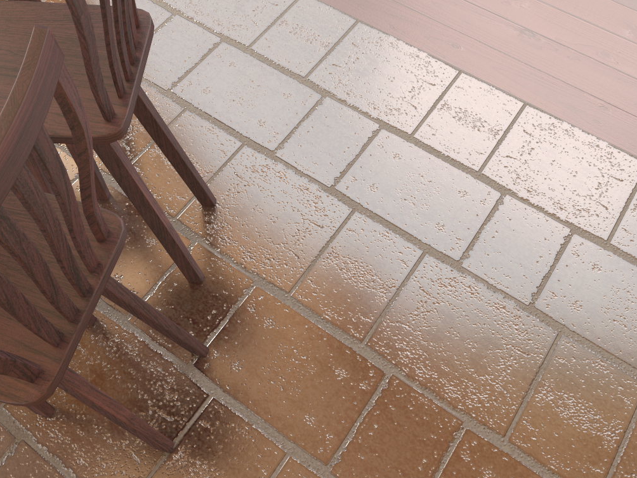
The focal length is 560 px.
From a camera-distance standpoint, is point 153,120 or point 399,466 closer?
point 153,120

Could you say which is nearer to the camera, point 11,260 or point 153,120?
point 11,260

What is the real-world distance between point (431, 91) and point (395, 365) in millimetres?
1162

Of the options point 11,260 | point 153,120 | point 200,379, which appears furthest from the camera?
point 200,379

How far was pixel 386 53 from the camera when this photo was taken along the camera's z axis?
2.42m

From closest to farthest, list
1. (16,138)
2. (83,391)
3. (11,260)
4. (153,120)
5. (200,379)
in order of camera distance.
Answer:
1. (16,138)
2. (11,260)
3. (83,391)
4. (153,120)
5. (200,379)

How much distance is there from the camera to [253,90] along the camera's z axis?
7.65 ft

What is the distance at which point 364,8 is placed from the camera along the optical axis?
2.54 meters

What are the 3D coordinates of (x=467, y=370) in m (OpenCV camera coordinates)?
(0.48, 0.42, 1.81)

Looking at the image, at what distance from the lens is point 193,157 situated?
7.16ft

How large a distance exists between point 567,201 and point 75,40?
1.72 m

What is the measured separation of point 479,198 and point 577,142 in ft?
1.60

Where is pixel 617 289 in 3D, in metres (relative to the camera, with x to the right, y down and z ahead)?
(1.03, 0.18, 1.94)

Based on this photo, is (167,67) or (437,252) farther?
(167,67)

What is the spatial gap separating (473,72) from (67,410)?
1996mm

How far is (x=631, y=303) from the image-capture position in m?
1.92

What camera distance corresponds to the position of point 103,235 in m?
1.05

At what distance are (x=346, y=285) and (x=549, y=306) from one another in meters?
0.69

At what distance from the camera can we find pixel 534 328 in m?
1.88

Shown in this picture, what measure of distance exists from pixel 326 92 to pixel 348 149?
30cm

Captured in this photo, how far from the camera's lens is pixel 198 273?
6.24ft

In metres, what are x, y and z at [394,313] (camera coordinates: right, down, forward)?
(0.26, 0.25, 1.90)

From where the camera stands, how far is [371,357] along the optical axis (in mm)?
1833
